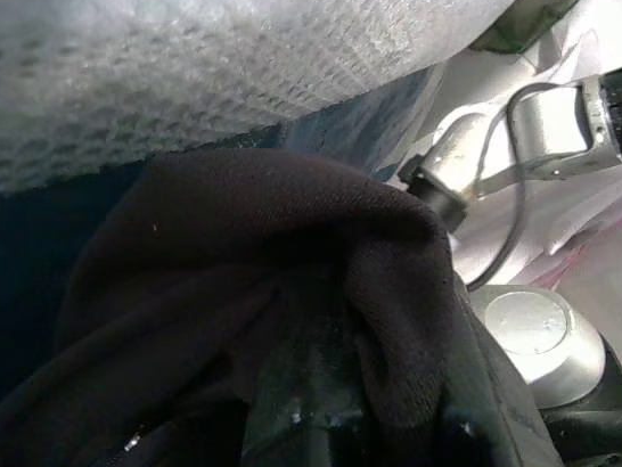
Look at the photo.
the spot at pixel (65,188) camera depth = 0.159 meters.
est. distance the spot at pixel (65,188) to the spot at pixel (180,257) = 0.088 meters.
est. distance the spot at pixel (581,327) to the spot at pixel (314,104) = 0.236 meters.
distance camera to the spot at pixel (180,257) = 0.095 meters.
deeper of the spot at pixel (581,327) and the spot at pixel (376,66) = The spot at pixel (581,327).
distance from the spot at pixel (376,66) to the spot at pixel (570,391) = 0.242 meters.
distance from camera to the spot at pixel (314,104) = 0.237 meters.
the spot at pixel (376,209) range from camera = 0.069 meters.
